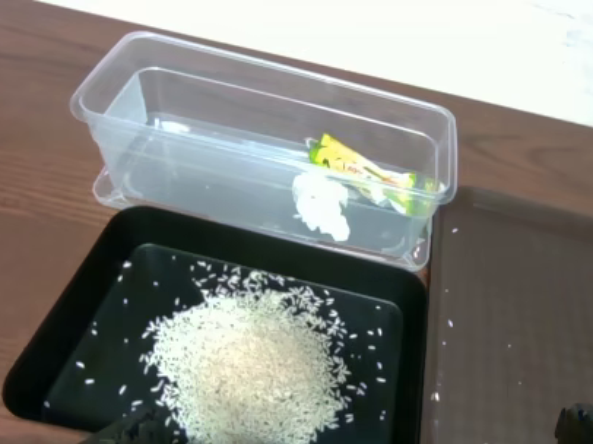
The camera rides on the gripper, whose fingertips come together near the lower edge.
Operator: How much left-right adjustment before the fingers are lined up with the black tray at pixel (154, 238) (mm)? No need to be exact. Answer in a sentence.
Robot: That's 182 mm to the left.
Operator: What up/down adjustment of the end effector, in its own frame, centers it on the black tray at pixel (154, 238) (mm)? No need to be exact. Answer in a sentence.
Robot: You'd move 92 mm down.
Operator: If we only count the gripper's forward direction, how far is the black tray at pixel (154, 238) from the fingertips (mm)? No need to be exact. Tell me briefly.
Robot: About 315 mm along the axis.
